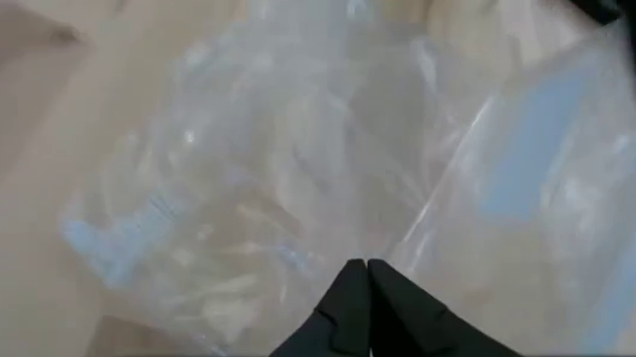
Q1. Where does the plastic bag at (331, 150) sit laterally compared with the fingertips? (in millimetres) Answer in a sentence.
A1. Taken left-right from the claw, the plastic bag at (331, 150) is located 9 mm to the left.

Q2. Forward gap along the tool axis between gripper tips and the plastic bag at (331, 150)? (in millimetres) Answer in a sentence.
A2. The approach depth from the fingertips to the plastic bag at (331, 150) is about 104 mm.

